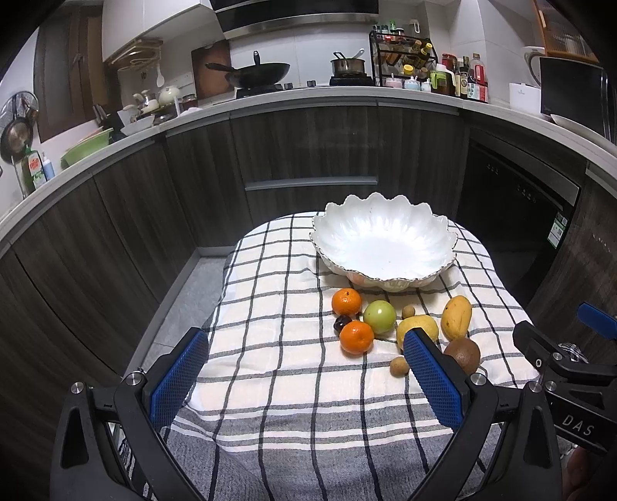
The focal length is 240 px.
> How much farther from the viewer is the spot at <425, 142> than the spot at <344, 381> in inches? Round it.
about 20 inches
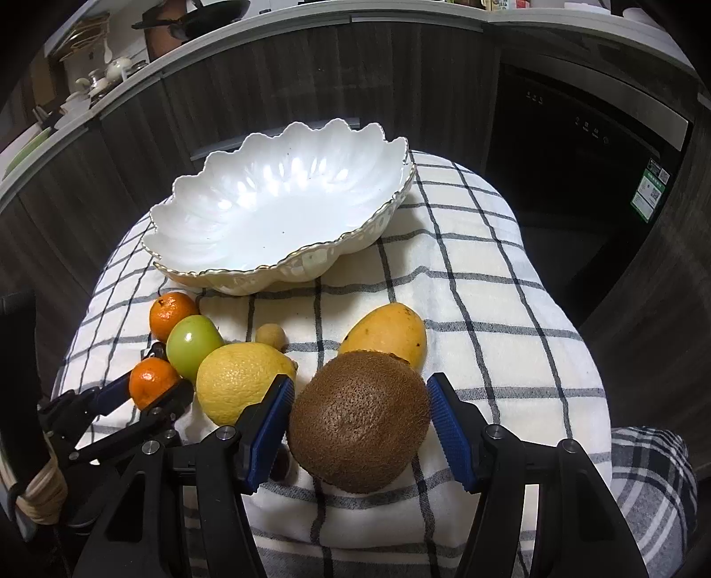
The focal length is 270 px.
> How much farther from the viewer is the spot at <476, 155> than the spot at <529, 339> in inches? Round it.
about 22 inches
